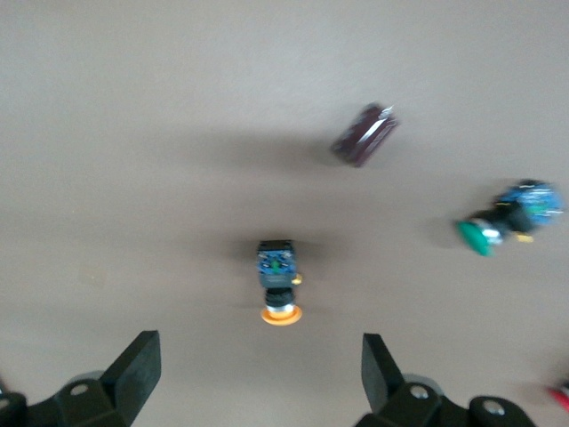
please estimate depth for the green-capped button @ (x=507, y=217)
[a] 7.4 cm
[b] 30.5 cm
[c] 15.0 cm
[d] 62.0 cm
b
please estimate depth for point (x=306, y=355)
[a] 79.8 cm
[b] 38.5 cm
b
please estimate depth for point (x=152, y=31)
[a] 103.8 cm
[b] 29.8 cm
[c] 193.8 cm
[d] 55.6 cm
b
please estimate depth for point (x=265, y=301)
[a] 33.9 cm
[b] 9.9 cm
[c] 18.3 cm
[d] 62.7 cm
a
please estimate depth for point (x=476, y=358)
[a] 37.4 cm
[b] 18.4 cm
a
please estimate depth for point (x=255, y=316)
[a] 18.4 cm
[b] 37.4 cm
b
